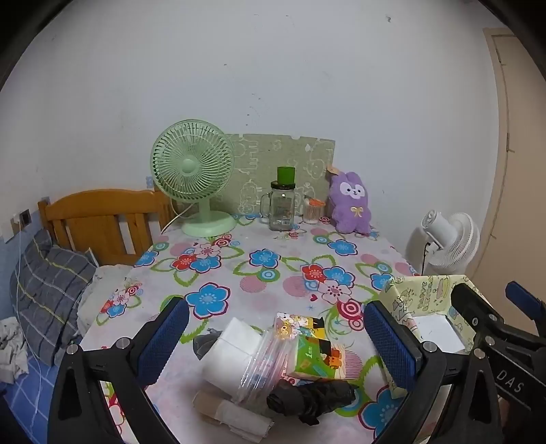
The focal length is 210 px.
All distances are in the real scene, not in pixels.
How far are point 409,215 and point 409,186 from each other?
132 millimetres

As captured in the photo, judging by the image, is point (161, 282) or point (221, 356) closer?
point (221, 356)

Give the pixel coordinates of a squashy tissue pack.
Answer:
[315,358]

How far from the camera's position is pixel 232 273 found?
1.428 feet

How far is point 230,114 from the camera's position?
0.593 m

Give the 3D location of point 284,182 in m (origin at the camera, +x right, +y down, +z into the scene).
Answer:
(0.026, -0.157, 0.579)

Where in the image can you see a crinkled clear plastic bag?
(262, 366)

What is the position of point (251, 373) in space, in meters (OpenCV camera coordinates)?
(-0.026, 0.151, 0.199)

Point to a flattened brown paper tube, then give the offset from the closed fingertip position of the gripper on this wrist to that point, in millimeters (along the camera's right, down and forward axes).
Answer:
(231, 414), offset (-47, 157, 36)

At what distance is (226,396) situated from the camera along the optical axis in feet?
0.659

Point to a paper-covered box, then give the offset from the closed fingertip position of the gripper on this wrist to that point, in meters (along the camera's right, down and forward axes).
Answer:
(410, 300), offset (0.218, 0.064, 0.149)

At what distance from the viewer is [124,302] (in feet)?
1.043

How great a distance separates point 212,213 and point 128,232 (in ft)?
1.363

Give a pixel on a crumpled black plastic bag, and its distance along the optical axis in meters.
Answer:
(310, 398), 0.173 meters

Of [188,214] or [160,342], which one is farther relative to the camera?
[188,214]

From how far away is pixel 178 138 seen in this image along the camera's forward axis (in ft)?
1.374

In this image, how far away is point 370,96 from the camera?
1.876ft

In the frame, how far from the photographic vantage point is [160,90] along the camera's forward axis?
0.518m

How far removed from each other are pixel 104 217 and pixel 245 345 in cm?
84.6

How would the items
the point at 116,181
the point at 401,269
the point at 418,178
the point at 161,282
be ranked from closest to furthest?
the point at 161,282, the point at 401,269, the point at 116,181, the point at 418,178

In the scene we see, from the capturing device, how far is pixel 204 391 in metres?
0.203

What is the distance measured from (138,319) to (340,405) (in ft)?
1.108
